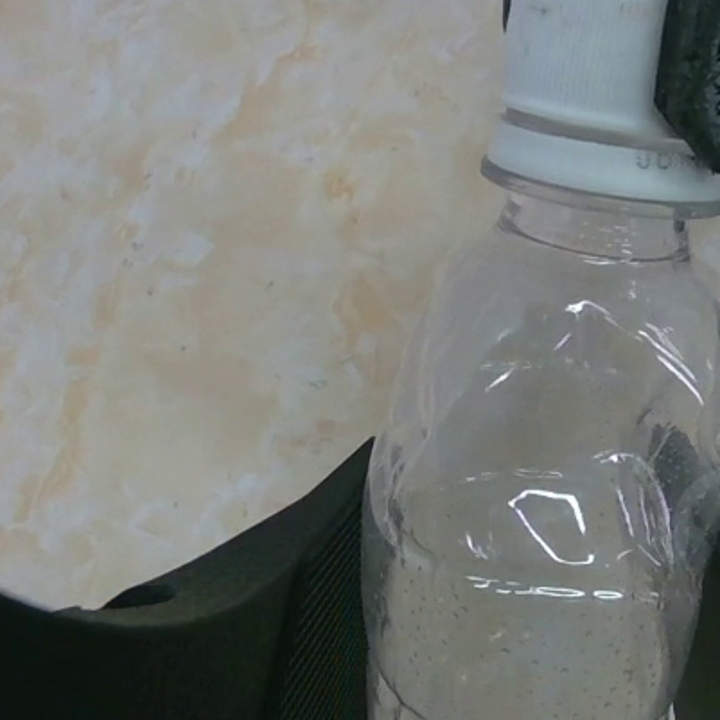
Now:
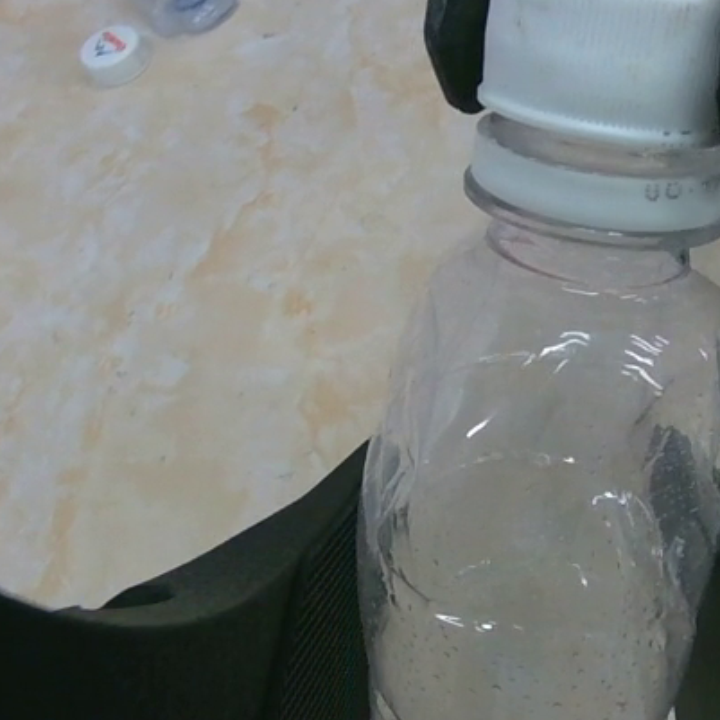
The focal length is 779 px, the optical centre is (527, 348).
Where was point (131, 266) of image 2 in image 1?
[150, 118]
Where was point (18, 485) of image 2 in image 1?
[25, 360]
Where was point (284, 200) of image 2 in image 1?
[327, 56]
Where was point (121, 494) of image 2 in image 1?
[137, 383]
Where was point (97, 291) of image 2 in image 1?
[111, 144]
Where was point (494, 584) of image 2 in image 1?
moved
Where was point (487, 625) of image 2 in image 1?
moved
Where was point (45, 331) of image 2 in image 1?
[52, 184]
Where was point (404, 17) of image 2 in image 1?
out of view
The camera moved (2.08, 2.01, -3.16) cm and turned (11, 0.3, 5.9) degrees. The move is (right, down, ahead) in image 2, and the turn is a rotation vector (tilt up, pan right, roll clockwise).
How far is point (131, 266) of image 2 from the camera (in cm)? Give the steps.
Same point in image 1: (150, 118)
Lens distortion: small
With the camera's turn undone = (150, 118) rotated by (-11, -0.3, -5.9) degrees = (144, 311)
Parallax in y = 311 − 266 = 45 px
Pixels from centre = 311 − 348 = -37 px
Depth = (focal length × move down − pixels from centre × move ahead) / parallax = (779 × 2.01 − (-37) × (-3.16)) / 45 = (1565.79 − 116.92) / 45 = 1448.87 / 45 = 32.2 cm
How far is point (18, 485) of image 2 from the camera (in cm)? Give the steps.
Same point in image 1: (25, 360)
Lens distortion: small
With the camera's turn undone = (25, 360) rotated by (-11, -0.3, -5.9) degrees = (17, 566)
Parallax in y = 566 − 485 = 81 px
Pixels from centre = 566 − 348 = 218 px
Depth = (focal length × move down − pixels from centre × move ahead) / parallax = (779 × 2.01 − 218 × (-3.16)) / 81 = (1565.79 − (-688.88)) / 81 = 2254.67 / 81 = 27.8 cm
